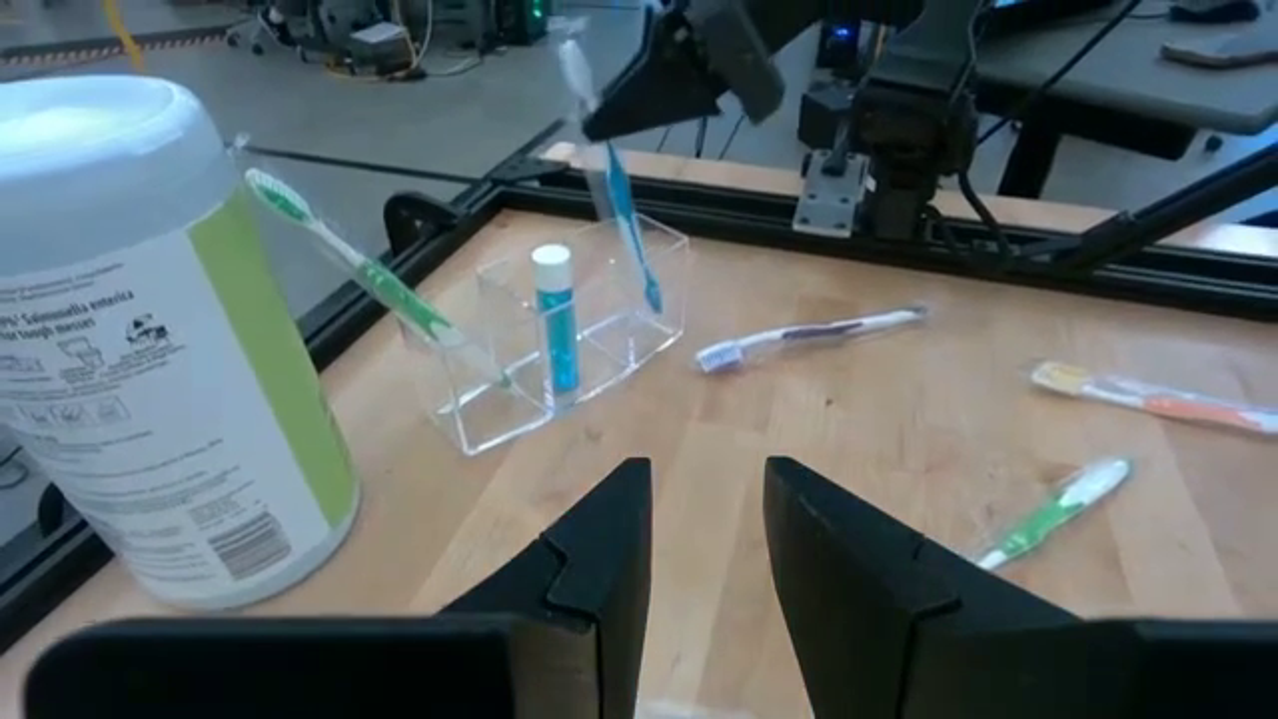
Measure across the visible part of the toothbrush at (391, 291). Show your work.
Physical size ≈ 19.2 cm
Opposite edges: (247, 171), (505, 386)
Size in the image = sqrt((505 - 247)^2 + (386 - 171)^2) = 336 px
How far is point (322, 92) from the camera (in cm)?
361.5
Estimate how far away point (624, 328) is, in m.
0.474
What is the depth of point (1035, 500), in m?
0.350
